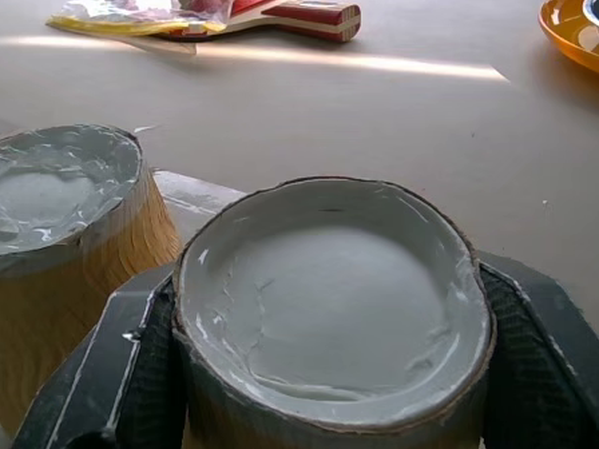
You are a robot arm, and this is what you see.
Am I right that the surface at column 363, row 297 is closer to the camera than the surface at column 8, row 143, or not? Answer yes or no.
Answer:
Yes.
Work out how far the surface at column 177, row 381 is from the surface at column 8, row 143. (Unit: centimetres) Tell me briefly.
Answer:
Close to 8.6 centimeters.
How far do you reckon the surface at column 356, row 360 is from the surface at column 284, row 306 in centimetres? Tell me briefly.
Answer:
~1.4 centimeters
